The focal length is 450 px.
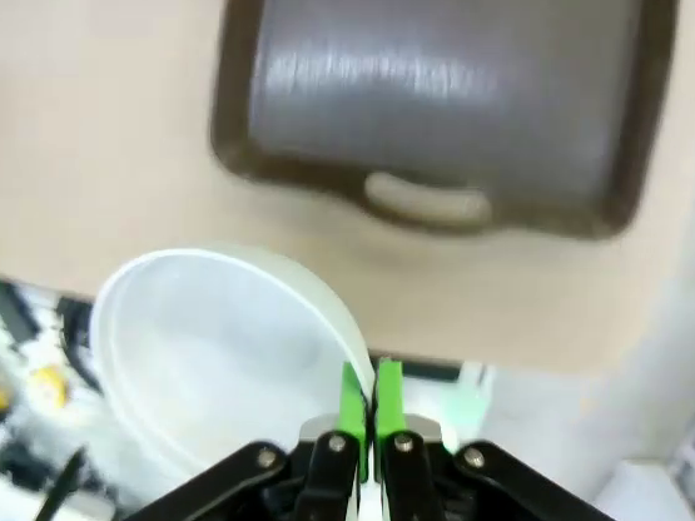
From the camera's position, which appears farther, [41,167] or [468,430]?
[468,430]

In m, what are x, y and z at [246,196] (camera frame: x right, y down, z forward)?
(-0.071, -0.045, 0.310)

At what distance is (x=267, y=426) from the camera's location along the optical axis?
0.19m

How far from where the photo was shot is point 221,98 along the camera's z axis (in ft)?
0.87

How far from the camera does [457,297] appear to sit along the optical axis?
329 mm

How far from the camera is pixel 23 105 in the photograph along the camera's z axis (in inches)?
11.48

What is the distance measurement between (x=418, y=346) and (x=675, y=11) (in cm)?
31.7

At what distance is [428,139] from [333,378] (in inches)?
7.00

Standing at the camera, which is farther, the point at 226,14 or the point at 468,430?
the point at 468,430

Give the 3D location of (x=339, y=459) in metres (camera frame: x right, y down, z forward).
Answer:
(-0.002, 0.047, 0.102)

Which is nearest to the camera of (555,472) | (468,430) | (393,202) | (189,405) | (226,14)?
(189,405)

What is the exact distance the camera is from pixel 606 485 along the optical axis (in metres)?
1.65

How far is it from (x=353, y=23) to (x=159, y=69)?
0.450 feet

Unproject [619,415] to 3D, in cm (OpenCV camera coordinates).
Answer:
(107.7, 61.5, 151.3)

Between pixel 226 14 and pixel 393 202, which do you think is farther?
pixel 393 202

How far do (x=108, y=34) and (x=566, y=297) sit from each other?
39.9cm

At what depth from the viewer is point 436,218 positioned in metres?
0.28

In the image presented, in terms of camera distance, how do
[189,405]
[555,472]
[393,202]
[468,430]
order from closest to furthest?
1. [189,405]
2. [393,202]
3. [468,430]
4. [555,472]

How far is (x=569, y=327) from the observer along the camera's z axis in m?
0.33

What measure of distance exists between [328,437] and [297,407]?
0.08 m

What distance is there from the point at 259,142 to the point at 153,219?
0.339 ft

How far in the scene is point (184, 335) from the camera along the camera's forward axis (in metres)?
0.18

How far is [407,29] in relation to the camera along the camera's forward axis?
0.858 feet
